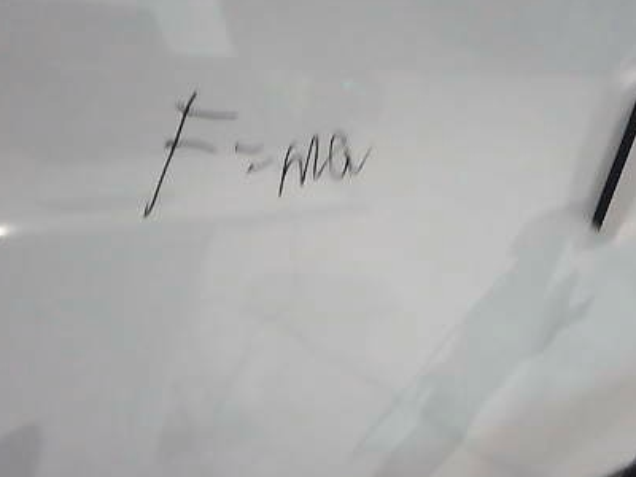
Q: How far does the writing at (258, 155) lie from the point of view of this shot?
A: 33.7 centimeters
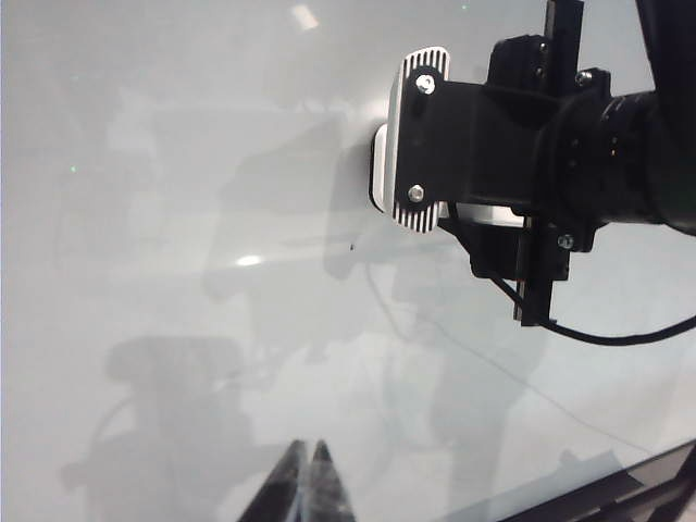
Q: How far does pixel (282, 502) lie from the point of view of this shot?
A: 8.0 centimeters
